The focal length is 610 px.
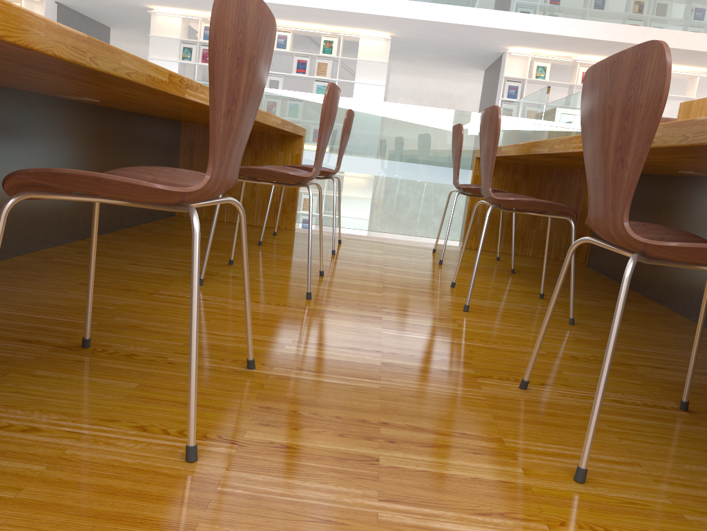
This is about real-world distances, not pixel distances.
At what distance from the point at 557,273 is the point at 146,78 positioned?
253 cm

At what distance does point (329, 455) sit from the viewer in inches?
38.2

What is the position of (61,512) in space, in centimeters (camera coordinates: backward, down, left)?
(-75, 30, 36)

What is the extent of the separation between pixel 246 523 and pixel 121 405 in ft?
1.31

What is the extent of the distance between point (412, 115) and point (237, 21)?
2.94 meters

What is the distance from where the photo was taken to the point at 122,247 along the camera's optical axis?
250 cm

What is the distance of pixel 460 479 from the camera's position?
0.94 m

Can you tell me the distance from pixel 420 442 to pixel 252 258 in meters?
1.67

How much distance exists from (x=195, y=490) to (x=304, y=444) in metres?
0.22

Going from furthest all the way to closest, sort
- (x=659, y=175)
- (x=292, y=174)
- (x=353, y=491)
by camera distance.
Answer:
(x=659, y=175) > (x=292, y=174) > (x=353, y=491)

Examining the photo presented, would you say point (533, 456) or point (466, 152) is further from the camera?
point (466, 152)

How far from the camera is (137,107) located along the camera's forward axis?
2.31 metres

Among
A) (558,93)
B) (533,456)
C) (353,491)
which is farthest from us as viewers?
(558,93)

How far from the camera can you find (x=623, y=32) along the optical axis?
25.8 ft

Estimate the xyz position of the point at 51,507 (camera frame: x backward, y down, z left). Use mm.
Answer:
(-757, 298, 373)

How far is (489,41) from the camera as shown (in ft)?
28.9

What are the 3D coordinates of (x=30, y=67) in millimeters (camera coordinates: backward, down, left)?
(-1105, -357, 584)

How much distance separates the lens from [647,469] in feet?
3.47

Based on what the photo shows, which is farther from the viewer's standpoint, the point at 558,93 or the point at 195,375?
the point at 558,93

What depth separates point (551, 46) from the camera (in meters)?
8.65

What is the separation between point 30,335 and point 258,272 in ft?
3.41

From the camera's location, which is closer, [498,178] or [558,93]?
[498,178]

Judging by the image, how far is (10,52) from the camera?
2.91ft
